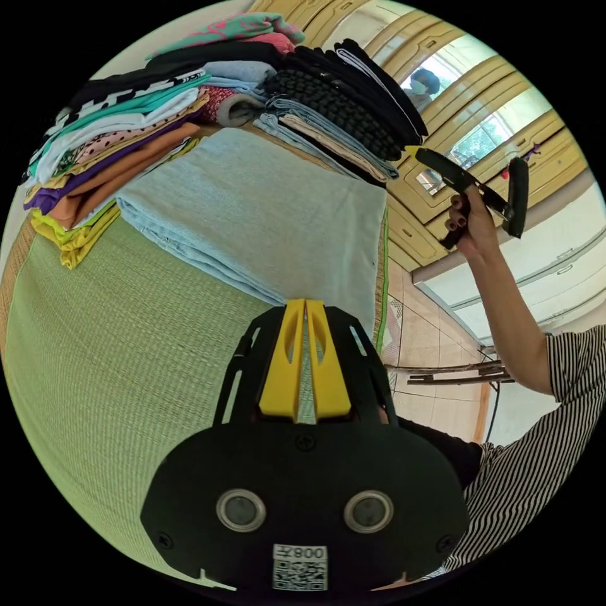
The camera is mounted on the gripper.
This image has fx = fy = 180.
camera depth of the point at (x=235, y=338)	22.0 cm
camera depth of the point at (x=398, y=167)	75.5 cm
camera depth of the point at (x=324, y=186)	31.5 cm
camera depth of the point at (x=153, y=238)	19.0 cm
camera depth of the point at (x=332, y=380)	7.2 cm
camera depth of the point at (x=426, y=377)	102.7 cm
the point at (x=324, y=186) → the point at (x=153, y=238) length	32.7 cm
lens-to-point at (x=426, y=390) distance	131.2 cm
